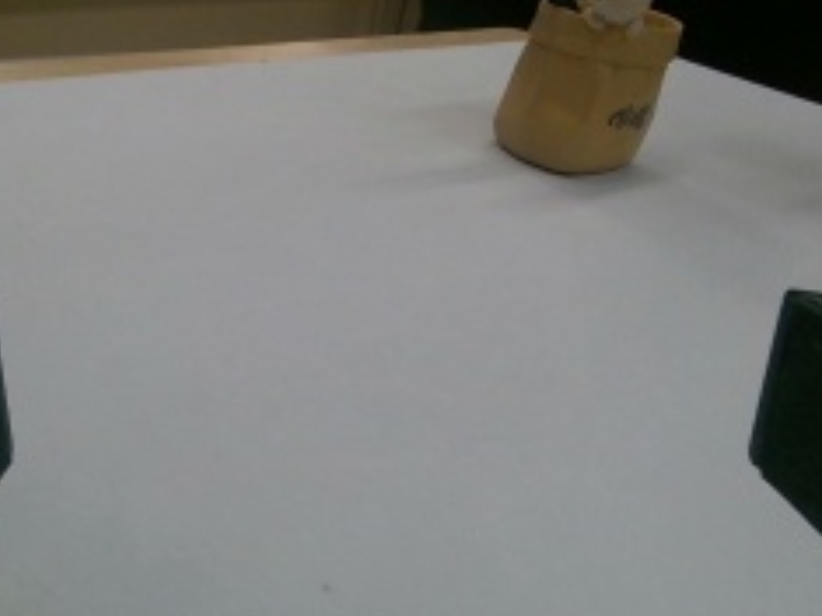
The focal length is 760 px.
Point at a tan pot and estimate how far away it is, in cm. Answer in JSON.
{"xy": [585, 89], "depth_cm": 37.7}
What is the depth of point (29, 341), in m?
0.232
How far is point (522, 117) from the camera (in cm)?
40.0
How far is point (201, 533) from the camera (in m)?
0.180
